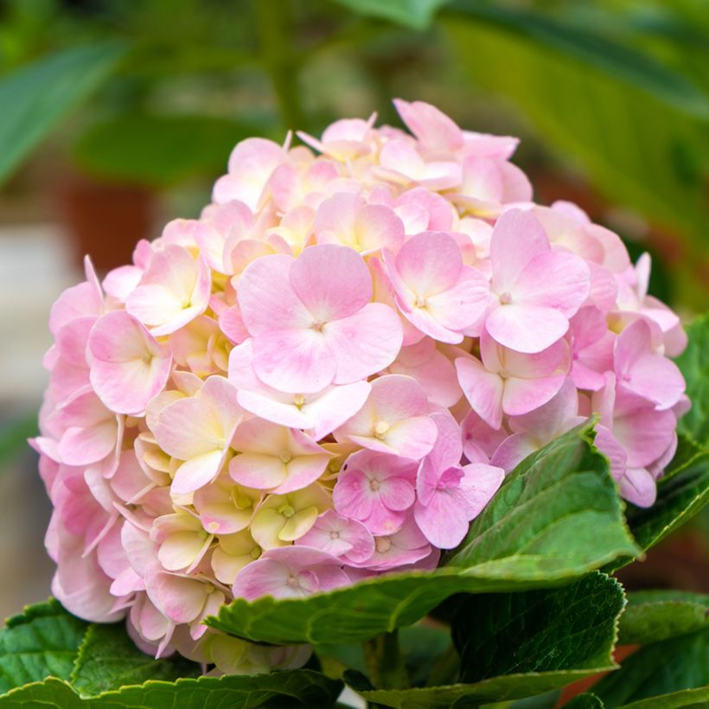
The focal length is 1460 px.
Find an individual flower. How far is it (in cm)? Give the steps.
Pixel: (316, 320)
Edge pixels: (240, 282), (394, 358)
Span in pixels = sqrt((394 - 240)^2 + (358 - 282)^2) = 172 px
Physical span ≈ 4.4 cm
Depth = focal length * physical span / span in pixels = 1460 * 4.4 / 172 = 37.3 cm
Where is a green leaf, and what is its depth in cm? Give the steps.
Pixel: (491, 558)
Edge pixels: (225, 631), (616, 493)
Span in pixels = sqrt((616 - 225)^2 + (631 - 493)^2) = 415 px
Physical span ≈ 9.8 cm
Depth = focal length * physical span / span in pixels = 1460 * 9.8 / 415 = 34.5 cm
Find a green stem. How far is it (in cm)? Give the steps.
Pixel: (386, 661)
Edge pixels: (378, 635), (393, 688)
Span in pixels = sqrt((393 - 378)^2 + (688 - 635)^2) = 55 px
Physical span ≈ 1.6 cm
Depth = focal length * physical span / span in pixels = 1460 * 1.6 / 55 = 42.5 cm
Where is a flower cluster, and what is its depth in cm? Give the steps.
Pixel: (334, 375)
Edge pixels: (54, 515), (619, 240)
Span in pixels = sqrt((619 - 54)^2 + (515 - 240)^2) = 628 px
Physical span ≈ 16.8 cm
Depth = focal length * physical span / span in pixels = 1460 * 16.8 / 628 = 39.1 cm
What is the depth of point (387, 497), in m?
0.370
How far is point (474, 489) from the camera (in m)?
0.375
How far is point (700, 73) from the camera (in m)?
0.935
